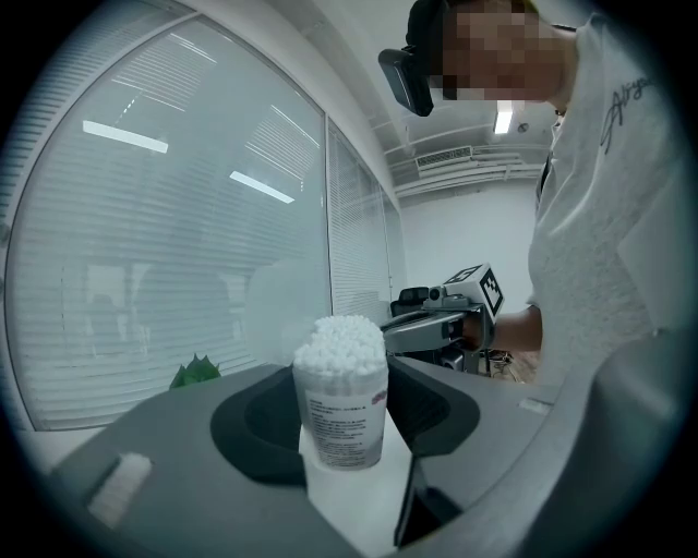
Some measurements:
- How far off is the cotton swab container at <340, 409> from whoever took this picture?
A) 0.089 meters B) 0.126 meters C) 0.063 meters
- C) 0.063 meters
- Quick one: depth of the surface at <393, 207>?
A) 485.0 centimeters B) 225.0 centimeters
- B) 225.0 centimeters
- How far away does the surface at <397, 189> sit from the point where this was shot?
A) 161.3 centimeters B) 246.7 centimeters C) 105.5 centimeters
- B) 246.7 centimeters
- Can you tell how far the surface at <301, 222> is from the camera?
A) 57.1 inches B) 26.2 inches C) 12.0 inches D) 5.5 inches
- B) 26.2 inches
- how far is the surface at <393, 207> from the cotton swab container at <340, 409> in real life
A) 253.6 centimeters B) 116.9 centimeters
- A) 253.6 centimeters
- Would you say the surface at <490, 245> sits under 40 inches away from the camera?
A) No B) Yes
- A) No
